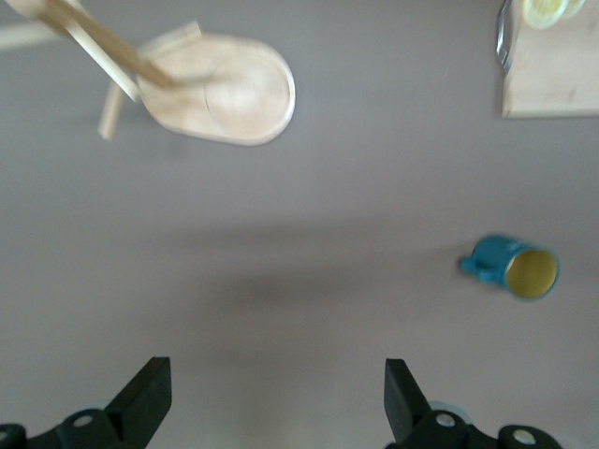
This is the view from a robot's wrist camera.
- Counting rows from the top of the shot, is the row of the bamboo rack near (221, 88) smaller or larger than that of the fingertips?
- smaller
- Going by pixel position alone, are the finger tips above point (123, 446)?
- yes
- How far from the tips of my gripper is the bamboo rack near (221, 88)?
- about 44.3 cm
